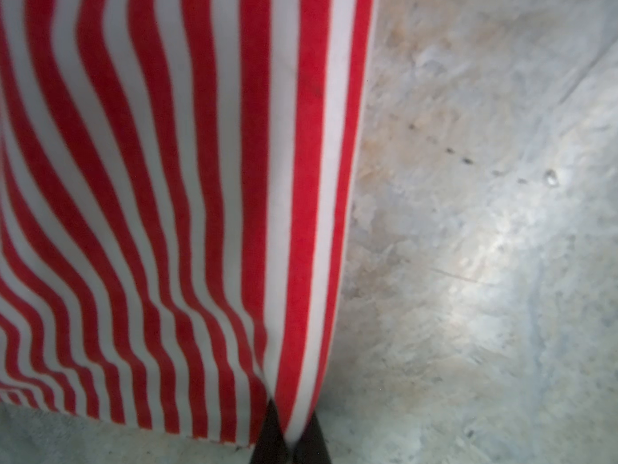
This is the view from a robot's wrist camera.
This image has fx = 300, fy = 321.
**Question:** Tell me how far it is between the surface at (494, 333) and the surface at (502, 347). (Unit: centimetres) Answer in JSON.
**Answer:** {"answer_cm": 0.4}

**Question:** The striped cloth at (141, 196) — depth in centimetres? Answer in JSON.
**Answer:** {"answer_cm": 7.2}

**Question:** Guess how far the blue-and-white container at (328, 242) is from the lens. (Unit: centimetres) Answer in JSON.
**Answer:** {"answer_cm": null}

